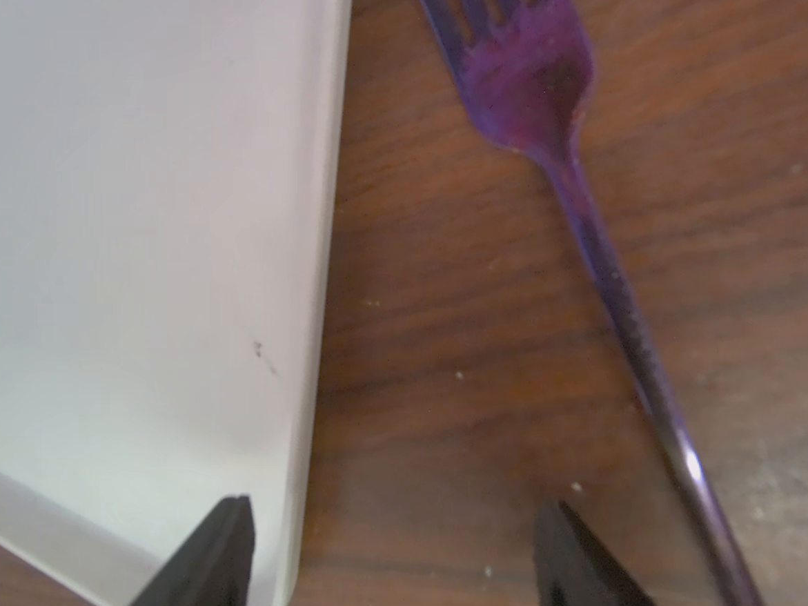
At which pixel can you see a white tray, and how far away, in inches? (12, 154), 5.8 inches
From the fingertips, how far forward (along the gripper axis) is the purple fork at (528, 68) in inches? 1.3 inches
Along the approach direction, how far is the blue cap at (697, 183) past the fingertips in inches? The camera can't see the blue cap from here.
